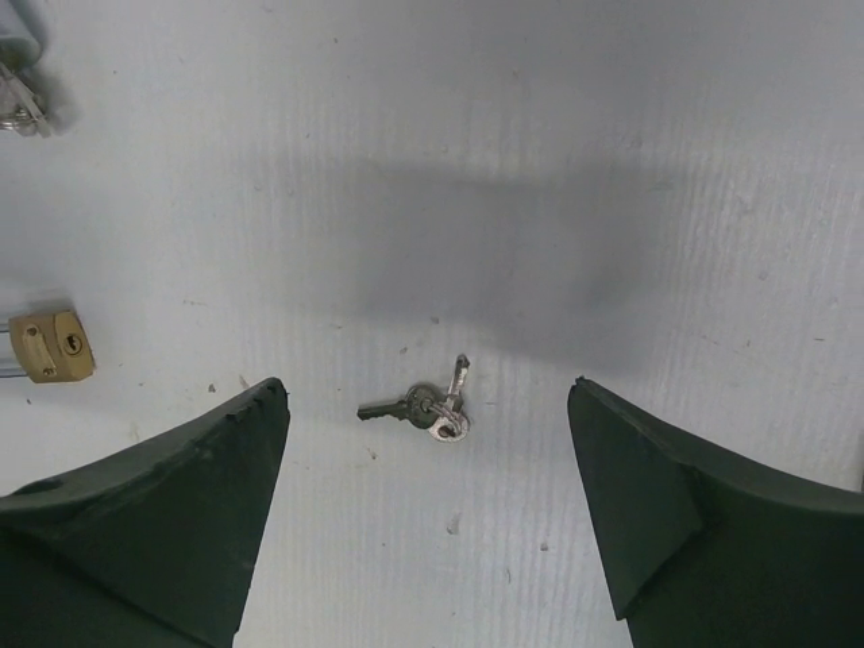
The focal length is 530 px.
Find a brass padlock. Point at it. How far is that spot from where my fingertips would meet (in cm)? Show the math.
Where the fingertips would meet: at (428, 390), depth ≈ 14.9 cm
Brass padlock: at (49, 340), depth ≈ 21.2 cm
Forward = object depth - fingertip depth = 21.2 - 14.9 = 6.3 cm
Right of the fingertips ≈ -15.6 cm
Down from the fingertips ≈ -1.2 cm
Total distance = √(forward² + right² + down²) = √(6.3² + (-15.6)² + (-1.2)²) = 16.9 cm
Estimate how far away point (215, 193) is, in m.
0.18
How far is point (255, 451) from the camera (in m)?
0.12
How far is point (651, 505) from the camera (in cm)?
9.5
